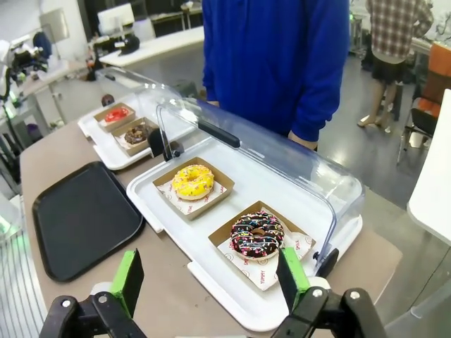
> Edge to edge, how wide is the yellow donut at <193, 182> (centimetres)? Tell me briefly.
About 9.2 cm across.
